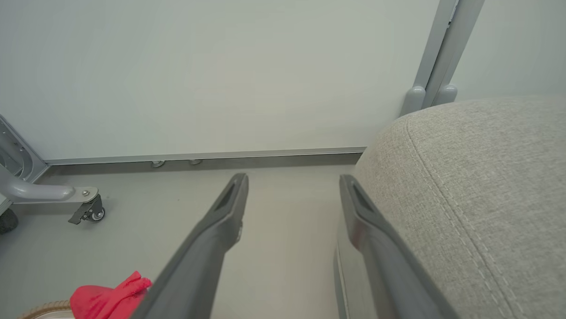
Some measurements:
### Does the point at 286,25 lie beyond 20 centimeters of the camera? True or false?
true

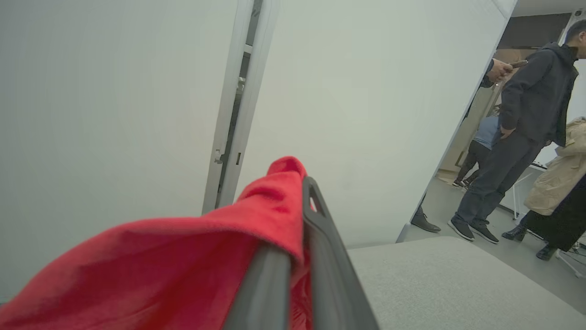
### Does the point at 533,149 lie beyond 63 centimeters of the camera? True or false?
true

